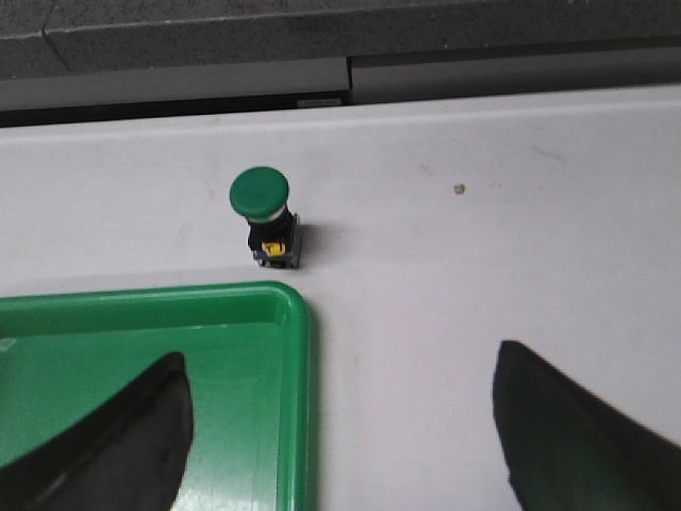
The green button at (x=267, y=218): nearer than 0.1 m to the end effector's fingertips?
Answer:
no
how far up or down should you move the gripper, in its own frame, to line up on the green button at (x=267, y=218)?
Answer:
0.030 m down
